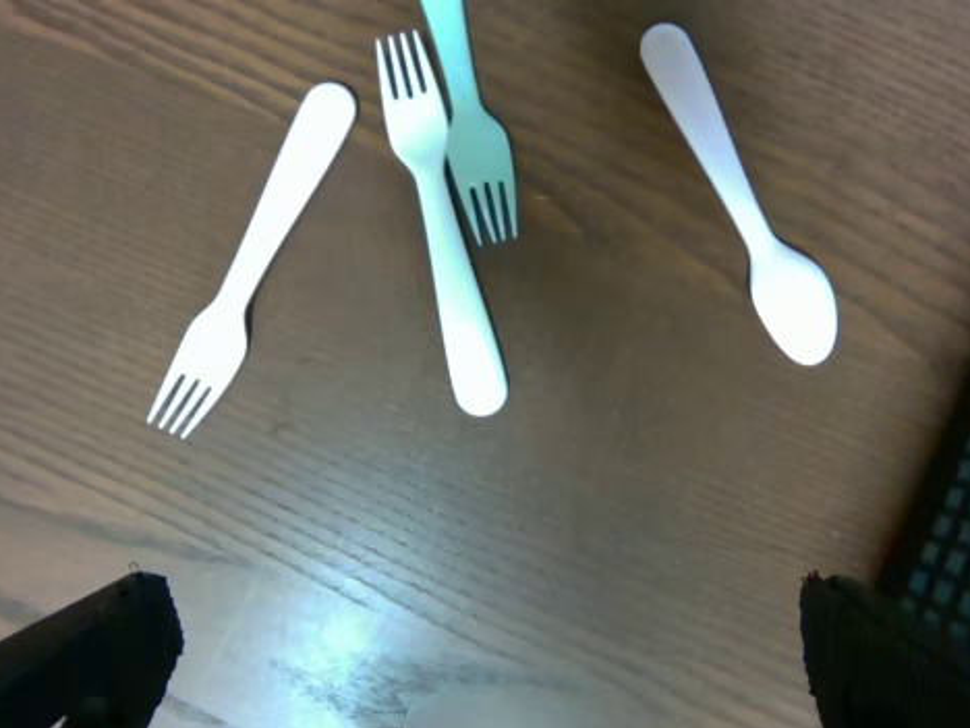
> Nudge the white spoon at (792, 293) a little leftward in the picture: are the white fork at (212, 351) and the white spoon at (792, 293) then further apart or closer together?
closer together
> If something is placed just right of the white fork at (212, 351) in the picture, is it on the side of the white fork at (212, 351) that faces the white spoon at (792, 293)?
yes
